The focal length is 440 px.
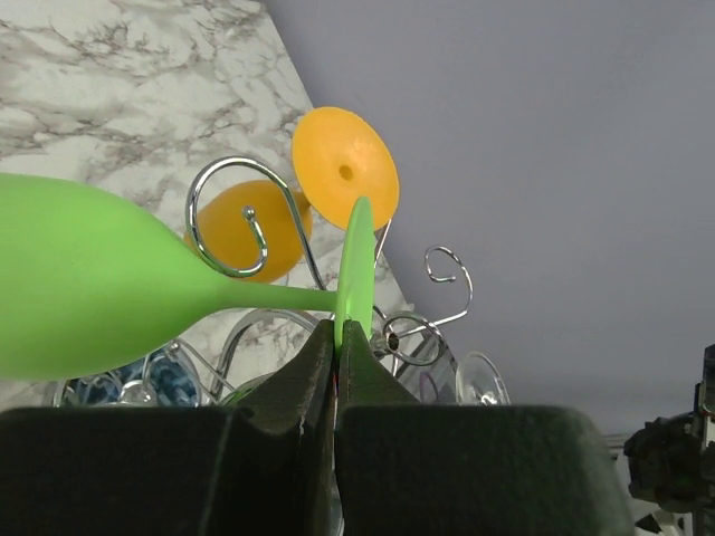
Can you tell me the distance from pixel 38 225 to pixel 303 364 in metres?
0.081

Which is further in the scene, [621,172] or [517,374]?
[517,374]

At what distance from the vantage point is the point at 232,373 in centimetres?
53.8

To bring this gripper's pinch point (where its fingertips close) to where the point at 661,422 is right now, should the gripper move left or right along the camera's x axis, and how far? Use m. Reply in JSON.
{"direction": "right", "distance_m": 0.336}

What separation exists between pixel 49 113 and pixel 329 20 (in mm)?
514

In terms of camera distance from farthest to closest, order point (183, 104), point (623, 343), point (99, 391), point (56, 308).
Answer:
1. point (623, 343)
2. point (183, 104)
3. point (99, 391)
4. point (56, 308)

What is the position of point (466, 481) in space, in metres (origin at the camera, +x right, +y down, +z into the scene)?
(0.007, 0.015, 0.031)

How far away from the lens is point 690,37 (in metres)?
0.542

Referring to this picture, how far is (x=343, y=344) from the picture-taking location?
0.118m

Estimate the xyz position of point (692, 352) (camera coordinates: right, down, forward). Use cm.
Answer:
(52.0, 12.4, 68.0)

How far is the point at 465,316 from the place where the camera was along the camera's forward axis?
0.873 m

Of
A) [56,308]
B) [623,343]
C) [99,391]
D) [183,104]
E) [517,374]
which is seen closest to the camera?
[56,308]

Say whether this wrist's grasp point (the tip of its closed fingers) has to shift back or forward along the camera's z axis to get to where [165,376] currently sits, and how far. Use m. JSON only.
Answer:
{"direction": "forward", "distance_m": 0.303}

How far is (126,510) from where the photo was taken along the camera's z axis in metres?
0.029

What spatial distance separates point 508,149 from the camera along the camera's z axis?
0.709 meters

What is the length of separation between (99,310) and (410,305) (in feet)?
2.667

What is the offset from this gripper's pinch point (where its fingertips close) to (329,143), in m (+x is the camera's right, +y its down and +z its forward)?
(-0.011, -0.091, 0.093)

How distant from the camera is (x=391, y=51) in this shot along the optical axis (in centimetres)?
75.0

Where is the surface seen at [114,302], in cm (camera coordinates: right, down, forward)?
(-7.1, 0.8, 12.4)

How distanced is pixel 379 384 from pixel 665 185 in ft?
2.275

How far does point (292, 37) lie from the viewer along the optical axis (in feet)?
2.746

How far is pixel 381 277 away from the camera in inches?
32.73

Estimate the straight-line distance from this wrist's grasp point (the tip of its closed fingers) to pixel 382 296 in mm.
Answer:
671

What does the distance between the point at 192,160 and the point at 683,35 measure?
25.51 inches

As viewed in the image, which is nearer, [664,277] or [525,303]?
[664,277]

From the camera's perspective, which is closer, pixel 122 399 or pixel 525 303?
pixel 122 399

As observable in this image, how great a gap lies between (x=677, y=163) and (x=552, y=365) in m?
0.399
